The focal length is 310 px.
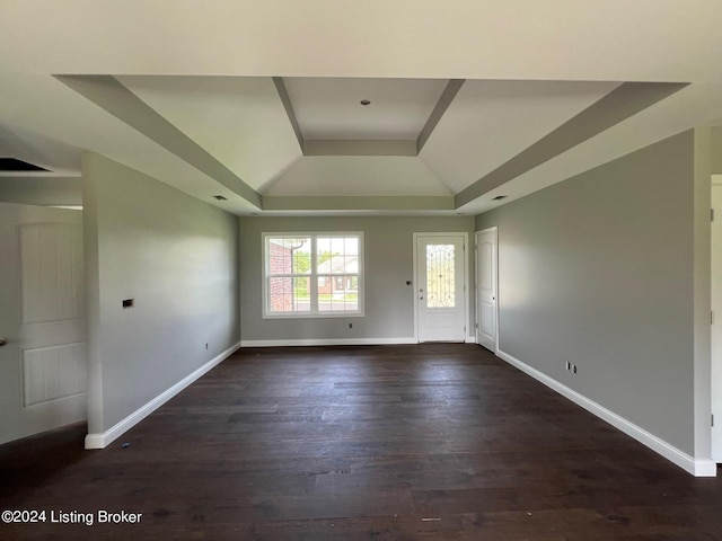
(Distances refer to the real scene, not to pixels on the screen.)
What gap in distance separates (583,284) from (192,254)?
4.50 metres

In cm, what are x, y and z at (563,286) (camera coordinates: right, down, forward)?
(223, 18, 339)

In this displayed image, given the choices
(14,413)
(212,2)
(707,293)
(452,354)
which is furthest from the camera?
(452,354)

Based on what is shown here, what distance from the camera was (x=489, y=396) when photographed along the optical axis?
3.43m

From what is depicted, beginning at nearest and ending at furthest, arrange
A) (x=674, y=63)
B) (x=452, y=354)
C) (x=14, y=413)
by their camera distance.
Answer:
1. (x=674, y=63)
2. (x=14, y=413)
3. (x=452, y=354)

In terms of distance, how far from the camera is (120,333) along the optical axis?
2730 mm

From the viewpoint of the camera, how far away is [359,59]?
4.69ft

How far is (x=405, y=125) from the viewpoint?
12.1 feet

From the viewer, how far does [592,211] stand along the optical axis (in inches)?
117

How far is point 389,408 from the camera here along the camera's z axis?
3.15 m

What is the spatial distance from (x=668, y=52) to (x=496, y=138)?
5.75 feet

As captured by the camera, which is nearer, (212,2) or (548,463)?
(212,2)

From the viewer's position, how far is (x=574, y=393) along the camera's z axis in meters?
3.23

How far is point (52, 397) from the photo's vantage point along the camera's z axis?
2783 millimetres

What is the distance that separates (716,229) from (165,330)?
4902 millimetres

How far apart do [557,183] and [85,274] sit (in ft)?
15.4

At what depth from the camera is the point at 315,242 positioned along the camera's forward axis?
225 inches

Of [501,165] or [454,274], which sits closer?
[501,165]

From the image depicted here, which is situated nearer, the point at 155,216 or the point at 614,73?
the point at 614,73

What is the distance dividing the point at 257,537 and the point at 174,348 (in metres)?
2.49

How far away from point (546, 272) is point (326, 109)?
314cm

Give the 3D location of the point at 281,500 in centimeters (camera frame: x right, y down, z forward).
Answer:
(-50, 146, 195)

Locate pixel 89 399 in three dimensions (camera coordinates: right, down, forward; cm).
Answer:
(-222, 106, 252)
